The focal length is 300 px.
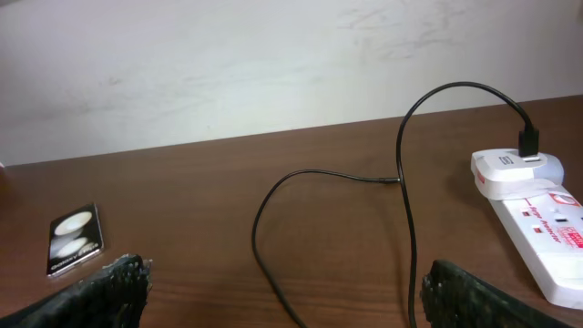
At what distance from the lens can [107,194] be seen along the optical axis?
571 mm

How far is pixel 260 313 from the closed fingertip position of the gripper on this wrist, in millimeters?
215

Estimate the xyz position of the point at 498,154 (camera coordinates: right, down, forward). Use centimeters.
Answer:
(22.5, -1.0, 31.3)

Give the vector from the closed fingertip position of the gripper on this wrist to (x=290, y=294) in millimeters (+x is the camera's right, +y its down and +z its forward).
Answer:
(1, 94, 195)

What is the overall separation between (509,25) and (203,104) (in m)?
0.59

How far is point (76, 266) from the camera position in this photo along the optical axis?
0.40 meters

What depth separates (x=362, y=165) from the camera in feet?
1.53

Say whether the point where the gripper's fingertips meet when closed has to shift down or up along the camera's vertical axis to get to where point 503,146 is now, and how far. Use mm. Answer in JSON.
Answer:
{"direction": "up", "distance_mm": 60}

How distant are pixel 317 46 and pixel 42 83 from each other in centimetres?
66.1

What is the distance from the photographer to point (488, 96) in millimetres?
545

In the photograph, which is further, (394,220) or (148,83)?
(148,83)

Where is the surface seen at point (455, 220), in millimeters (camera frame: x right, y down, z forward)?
(186, 64, 327)

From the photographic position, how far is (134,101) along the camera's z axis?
683mm

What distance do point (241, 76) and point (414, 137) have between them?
1.164ft

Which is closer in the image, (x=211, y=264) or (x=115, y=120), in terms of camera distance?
(x=211, y=264)

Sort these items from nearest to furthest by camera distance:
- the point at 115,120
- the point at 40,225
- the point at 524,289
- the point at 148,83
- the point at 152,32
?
the point at 524,289, the point at 40,225, the point at 152,32, the point at 148,83, the point at 115,120

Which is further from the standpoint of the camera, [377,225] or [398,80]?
[398,80]

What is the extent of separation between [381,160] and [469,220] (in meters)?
0.17

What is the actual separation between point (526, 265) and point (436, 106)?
37.7 cm

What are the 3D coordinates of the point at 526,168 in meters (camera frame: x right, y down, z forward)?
(0.236, 0.005, 0.289)

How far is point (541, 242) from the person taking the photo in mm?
249

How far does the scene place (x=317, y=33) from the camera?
1.768ft

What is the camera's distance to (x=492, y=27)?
48.7 centimetres

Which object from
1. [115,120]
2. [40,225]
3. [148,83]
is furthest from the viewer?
[115,120]

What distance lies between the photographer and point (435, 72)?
1.766ft

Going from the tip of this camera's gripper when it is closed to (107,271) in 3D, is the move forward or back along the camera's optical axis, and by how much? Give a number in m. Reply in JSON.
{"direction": "back", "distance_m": 0.017}

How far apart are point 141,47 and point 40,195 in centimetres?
38.9
